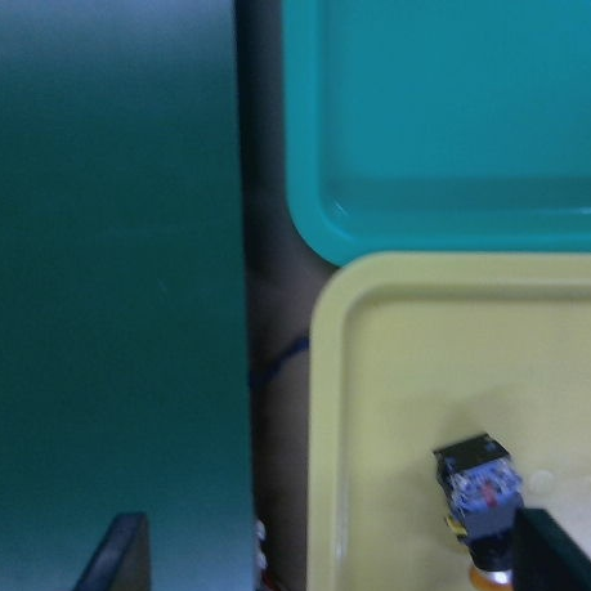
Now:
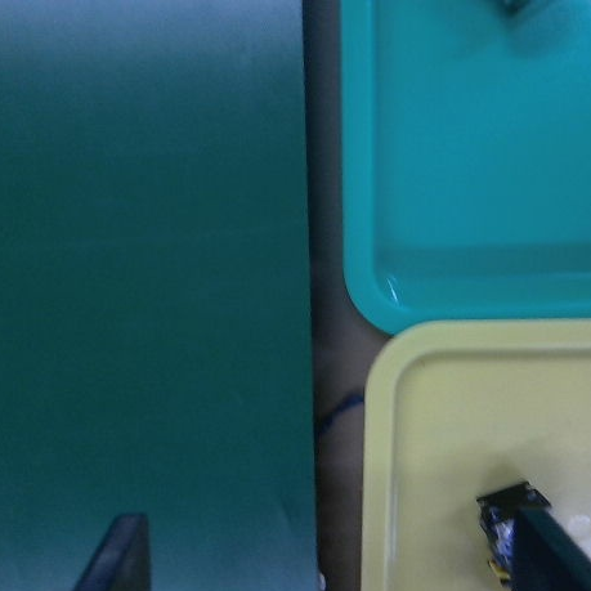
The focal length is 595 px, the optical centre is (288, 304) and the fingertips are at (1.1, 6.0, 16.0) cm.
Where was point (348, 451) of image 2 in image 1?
[296, 400]
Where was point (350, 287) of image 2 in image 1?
[295, 215]
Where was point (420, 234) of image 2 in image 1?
[371, 162]
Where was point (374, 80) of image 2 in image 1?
out of view
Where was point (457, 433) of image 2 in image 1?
[412, 379]
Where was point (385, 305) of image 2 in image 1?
[332, 234]
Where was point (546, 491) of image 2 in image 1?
[507, 443]
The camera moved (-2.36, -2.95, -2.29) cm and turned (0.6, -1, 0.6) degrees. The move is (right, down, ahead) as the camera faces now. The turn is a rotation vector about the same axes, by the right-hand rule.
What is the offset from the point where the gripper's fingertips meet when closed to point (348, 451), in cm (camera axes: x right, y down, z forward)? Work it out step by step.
Same point in image 1: (296, 400)
Lens distortion: small
Corrected for the turn = (296, 400) rotated by (-0.6, 1, -0.6) degrees = (307, 406)
Parallax in y = 406 - 451 = -45 px
Pixels from centre = 406 - 304 = 102 px
Depth = (focal length * move down - pixels from centre * move ahead) / parallax = (595 * (-2.95) - 102 * (-2.29)) / (-45) = (-1755.25 - (-233.58)) / (-45) = -1521.67 / (-45) = 33.8 cm
Right of the camera = (x - centre x) * depth / focal length = (348 - 288) * 33.8 / 595 = 3.4 cm
Down from the camera = (y - centre y) * depth / focal length = (451 - 304) * 33.8 / 595 = 8.4 cm
From the fingertips = (right, down, depth) - fingertips = (3.4, 8.4, 33.8) - (1.1, 6.0, 16.0) = (2.3, 2.4, 17.8) cm
If I closed now, would that point be between the fingertips? no
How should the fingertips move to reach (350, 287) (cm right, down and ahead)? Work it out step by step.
Same point in image 1: (295, 215)
Lens distortion: small
Corrected for the turn = (295, 215) rotated by (-0.6, 1, -0.6) degrees = (304, 221)
Parallax in y = 221 - 287 = -66 px
Pixels from centre = 221 - 304 = -83 px
Depth = (focal length * move down - pixels from centre * move ahead) / parallax = (595 * (-2.95) - (-83) * (-2.29)) / (-66) = (-1755.25 - 190.07) / (-66) = -1945.32 / (-66) = 29.5 cm
Right of the camera = (x - centre x) * depth / focal length = (350 - 288) * 29.5 / 595 = 3.1 cm
Down from the camera = (y - centre y) * depth / focal length = (287 - 304) * 29.5 / 595 = -0.8 cm
From the fingertips = (right, down, depth) - fingertips = (3.1, -0.8, 29.5) - (1.1, 6.0, 16.0) = (2.0, -6.8, 13.5) cm
If I closed now, would that point be between the fingertips? no
